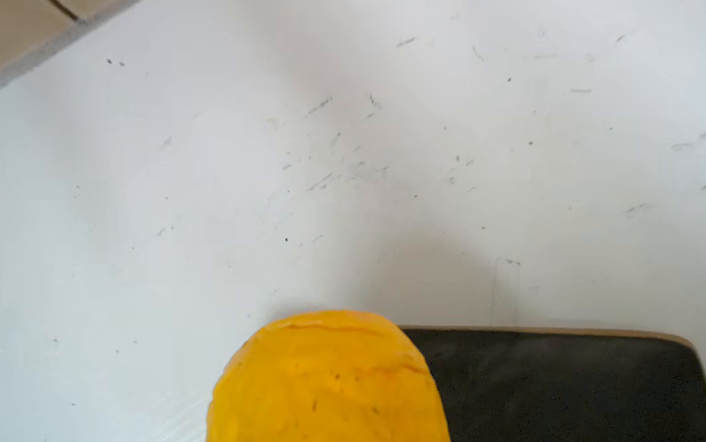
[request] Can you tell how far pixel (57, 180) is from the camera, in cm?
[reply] 26.6 centimetres.
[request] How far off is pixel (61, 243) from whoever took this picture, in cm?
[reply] 25.1 centimetres.
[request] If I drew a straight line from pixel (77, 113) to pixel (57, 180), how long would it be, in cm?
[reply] 4.5 centimetres.
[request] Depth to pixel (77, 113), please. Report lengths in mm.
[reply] 283 millimetres.
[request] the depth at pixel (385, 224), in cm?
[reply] 24.4 centimetres.
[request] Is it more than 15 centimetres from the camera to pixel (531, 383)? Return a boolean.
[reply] True
